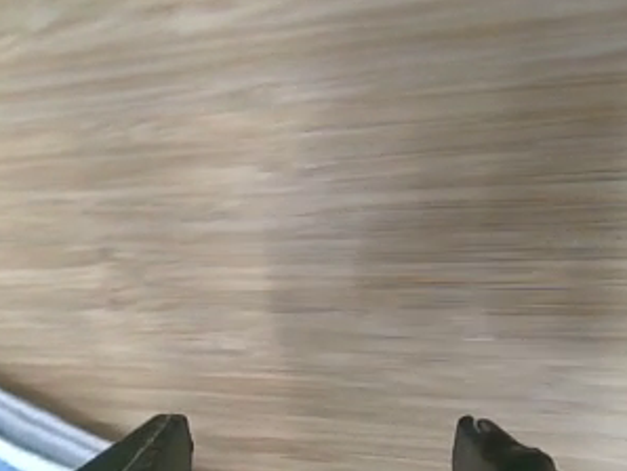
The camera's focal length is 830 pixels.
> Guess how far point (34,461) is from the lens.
approximately 8.3 inches
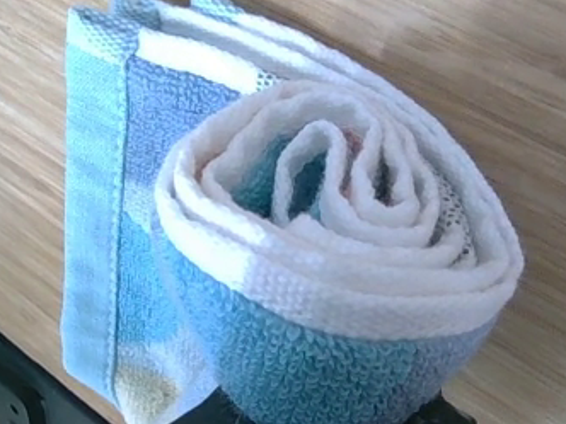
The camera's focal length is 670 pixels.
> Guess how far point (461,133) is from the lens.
approximately 5.1 inches
